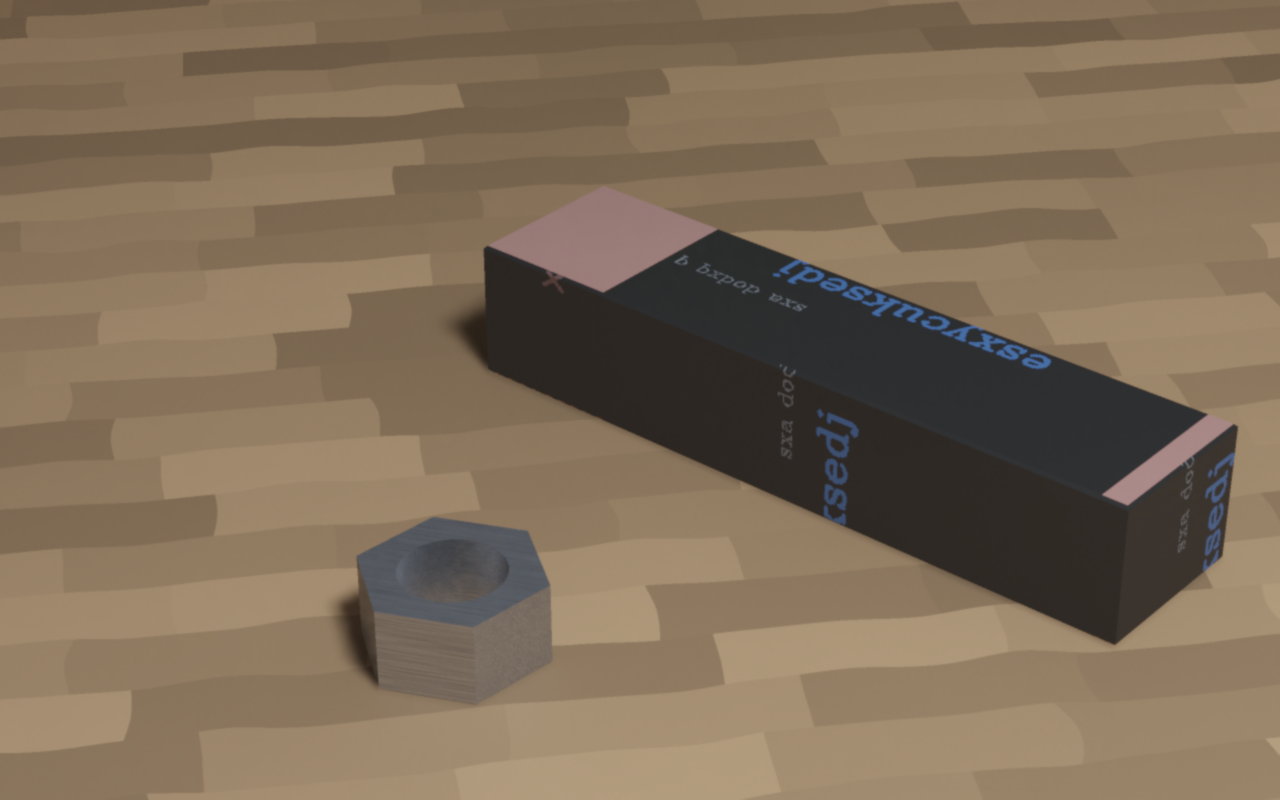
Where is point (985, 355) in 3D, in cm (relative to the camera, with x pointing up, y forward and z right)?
(1.0, 65.4, 8.1)

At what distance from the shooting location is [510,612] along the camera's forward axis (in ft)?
1.953

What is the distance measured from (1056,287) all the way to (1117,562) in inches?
6.64

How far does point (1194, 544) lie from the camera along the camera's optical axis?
24.83 inches

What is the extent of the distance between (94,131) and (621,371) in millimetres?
240

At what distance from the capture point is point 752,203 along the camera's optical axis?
2.642ft

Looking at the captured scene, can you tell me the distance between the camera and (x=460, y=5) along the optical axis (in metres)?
0.934

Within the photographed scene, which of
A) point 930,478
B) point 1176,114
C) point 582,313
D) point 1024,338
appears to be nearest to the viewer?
point 930,478

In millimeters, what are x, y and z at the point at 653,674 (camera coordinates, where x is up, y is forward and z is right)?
(-60, 608, 3)

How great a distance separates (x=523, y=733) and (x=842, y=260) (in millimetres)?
229

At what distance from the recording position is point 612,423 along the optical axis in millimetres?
698

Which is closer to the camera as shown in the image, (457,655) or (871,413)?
(457,655)

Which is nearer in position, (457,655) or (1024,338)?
(457,655)

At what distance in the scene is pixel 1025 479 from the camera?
614 millimetres

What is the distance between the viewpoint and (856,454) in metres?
0.645

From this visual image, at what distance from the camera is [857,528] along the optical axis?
2.148 ft

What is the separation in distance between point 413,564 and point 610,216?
0.138m
